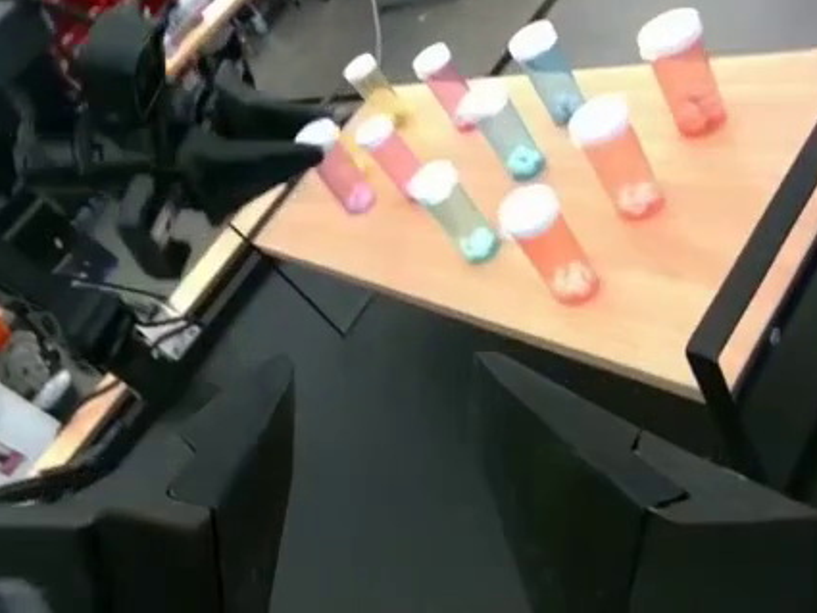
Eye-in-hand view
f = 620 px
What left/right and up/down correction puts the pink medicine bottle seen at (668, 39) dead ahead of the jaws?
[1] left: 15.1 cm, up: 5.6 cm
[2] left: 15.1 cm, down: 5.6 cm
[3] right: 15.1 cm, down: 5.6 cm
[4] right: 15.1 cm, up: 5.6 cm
[4]
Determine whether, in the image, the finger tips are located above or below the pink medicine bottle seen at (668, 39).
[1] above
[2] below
[2]
